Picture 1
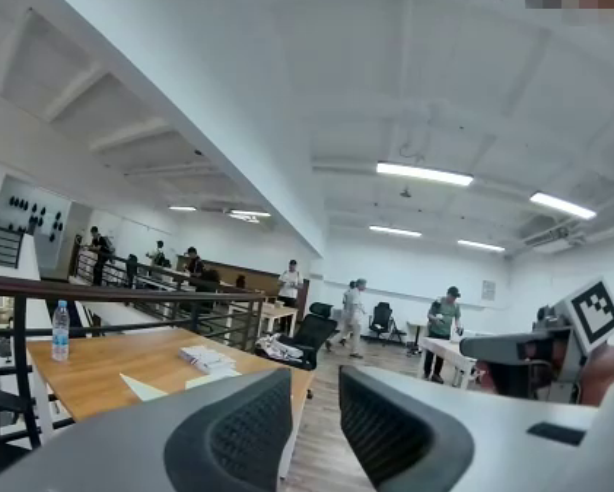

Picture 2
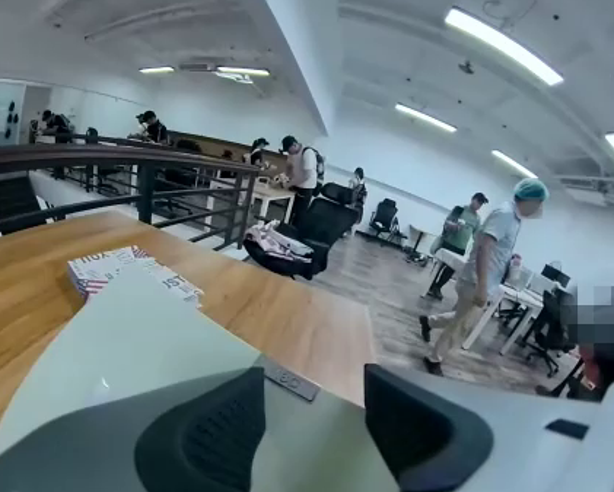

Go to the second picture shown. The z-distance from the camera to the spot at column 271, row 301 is 1.7 feet.
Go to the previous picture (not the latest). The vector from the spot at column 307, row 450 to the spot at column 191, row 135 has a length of 8.4 feet.
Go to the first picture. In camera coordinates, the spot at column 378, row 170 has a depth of 8.7 feet.
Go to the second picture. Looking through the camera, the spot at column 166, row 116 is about 18.0 feet away.
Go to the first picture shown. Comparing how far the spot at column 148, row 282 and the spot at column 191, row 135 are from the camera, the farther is the spot at column 148, row 282.
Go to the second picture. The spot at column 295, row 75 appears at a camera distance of 7.3 feet.
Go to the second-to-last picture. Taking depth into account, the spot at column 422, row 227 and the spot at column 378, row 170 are 11.4 feet apart.
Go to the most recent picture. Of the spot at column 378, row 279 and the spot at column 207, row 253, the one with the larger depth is the spot at column 378, row 279.
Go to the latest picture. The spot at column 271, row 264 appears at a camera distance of 4.9 feet.
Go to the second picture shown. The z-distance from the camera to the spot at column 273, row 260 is 4.9 feet.
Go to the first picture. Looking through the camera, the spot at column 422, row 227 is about 17.6 feet away.
